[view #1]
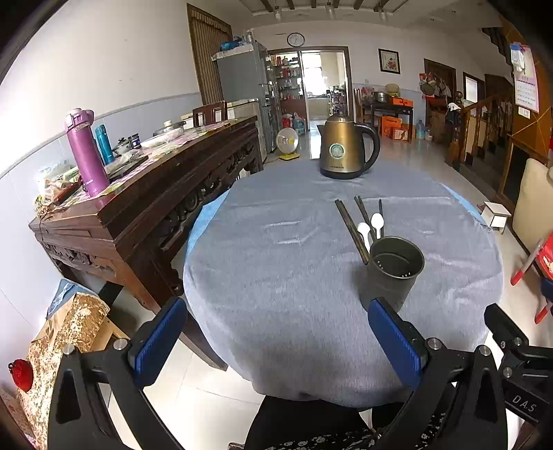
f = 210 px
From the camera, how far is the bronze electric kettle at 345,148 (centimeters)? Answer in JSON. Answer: {"answer_cm": 62.9}
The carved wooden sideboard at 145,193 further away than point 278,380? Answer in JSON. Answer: {"answer": true}
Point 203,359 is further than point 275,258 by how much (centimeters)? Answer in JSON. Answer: {"answer_cm": 32.7}
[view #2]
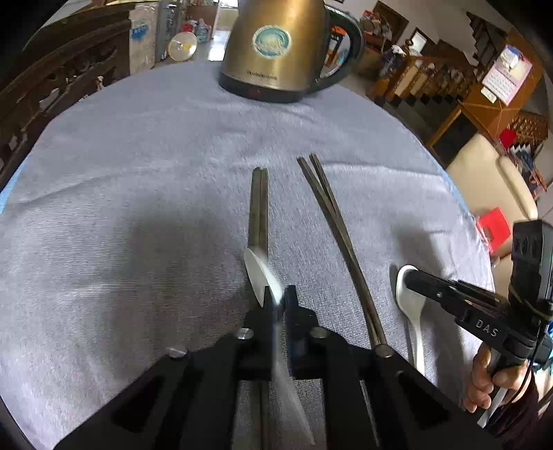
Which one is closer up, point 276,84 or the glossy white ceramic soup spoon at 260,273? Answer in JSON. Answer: {"answer": "glossy white ceramic soup spoon at 260,273"}
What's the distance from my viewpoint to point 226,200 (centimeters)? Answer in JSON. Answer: {"answer_cm": 17.6}
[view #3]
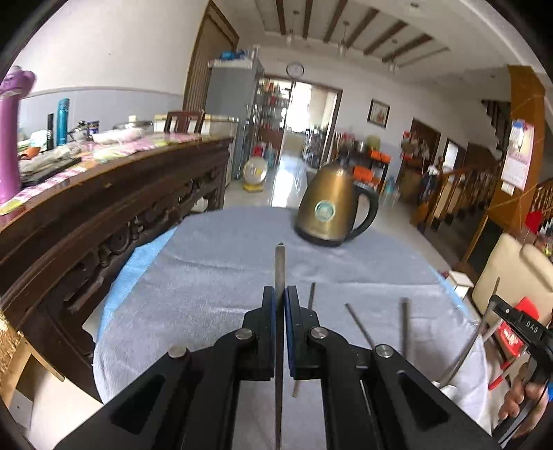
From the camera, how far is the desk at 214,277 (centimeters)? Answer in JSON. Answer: {"answer_cm": 38.8}
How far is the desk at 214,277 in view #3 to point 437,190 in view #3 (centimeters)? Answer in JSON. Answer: {"answer_cm": 330.2}
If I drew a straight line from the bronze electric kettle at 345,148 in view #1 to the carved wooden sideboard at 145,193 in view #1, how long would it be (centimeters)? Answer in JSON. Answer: {"answer_cm": 59.6}
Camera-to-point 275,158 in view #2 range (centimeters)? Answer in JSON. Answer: {"answer_cm": 21.7}
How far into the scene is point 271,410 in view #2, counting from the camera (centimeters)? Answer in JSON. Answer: {"answer_cm": 11.1}
